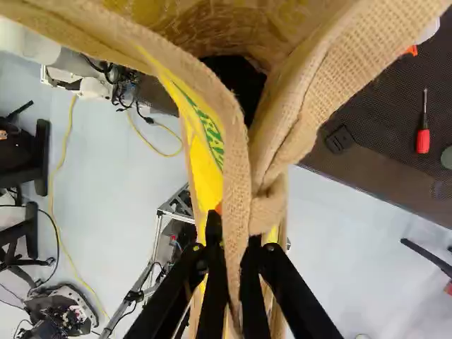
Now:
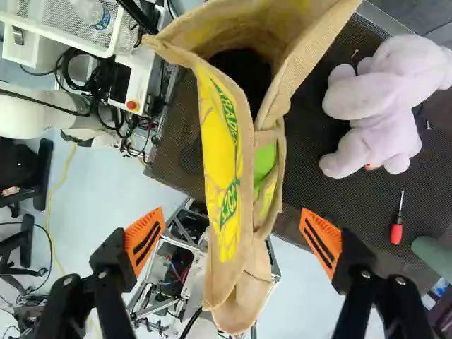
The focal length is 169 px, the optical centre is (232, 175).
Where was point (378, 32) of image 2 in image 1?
out of view
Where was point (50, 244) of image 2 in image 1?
[56, 232]
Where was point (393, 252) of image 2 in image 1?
[421, 169]
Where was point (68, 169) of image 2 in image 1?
[67, 150]
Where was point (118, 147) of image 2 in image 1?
[109, 98]
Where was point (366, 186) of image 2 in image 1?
[383, 86]
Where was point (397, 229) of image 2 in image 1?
[424, 136]
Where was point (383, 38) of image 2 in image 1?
out of view
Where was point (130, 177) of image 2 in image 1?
[129, 151]
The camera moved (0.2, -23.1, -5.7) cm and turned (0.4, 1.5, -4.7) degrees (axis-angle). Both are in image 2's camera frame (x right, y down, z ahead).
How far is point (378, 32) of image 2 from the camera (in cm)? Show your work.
Match in image 1: out of view, so can't triangulate
Estimated depth: about 39.6 cm
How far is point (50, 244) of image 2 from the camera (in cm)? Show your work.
Match in image 1: (56, 232)
Lens distortion: too large to triangulate
Estimated depth: about 140.3 cm
